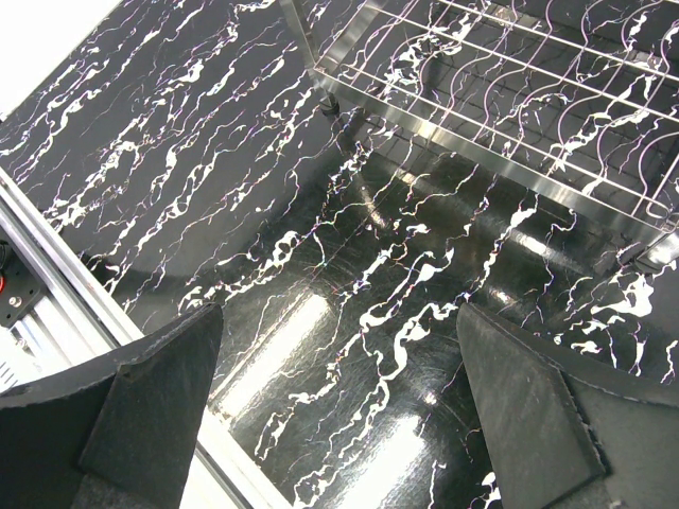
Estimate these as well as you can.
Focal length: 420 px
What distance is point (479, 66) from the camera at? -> 0.484 m
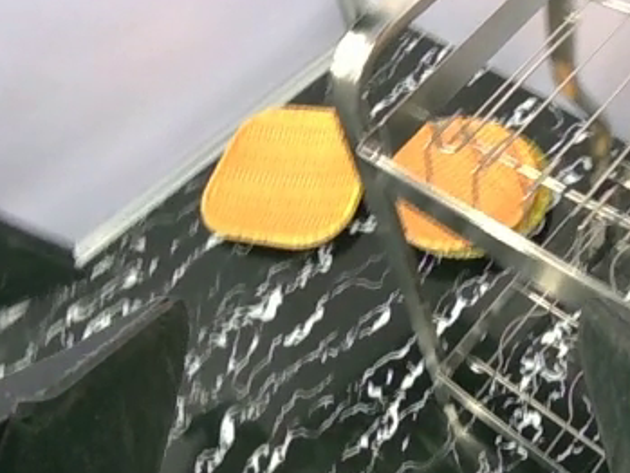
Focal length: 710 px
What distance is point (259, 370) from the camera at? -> 0.745 m
